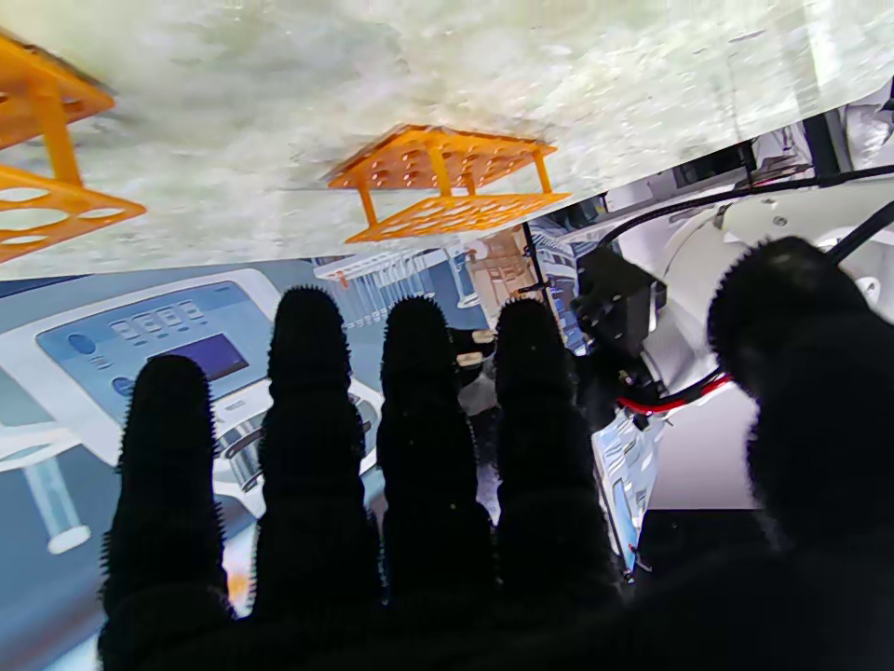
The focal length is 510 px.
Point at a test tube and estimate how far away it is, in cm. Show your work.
Location: (43, 473)
Edges: (39, 461), (72, 548)
Size in pixels = sqrt((72 - 39)^2 + (548 - 461)^2) = 93 px
Real size ≈ 9.9 cm
Depth = focal length * real size / size in pixels = 510 * 9.9 / 93 = 54.3 cm
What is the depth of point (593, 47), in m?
0.304
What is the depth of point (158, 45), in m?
0.194
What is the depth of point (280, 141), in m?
0.312
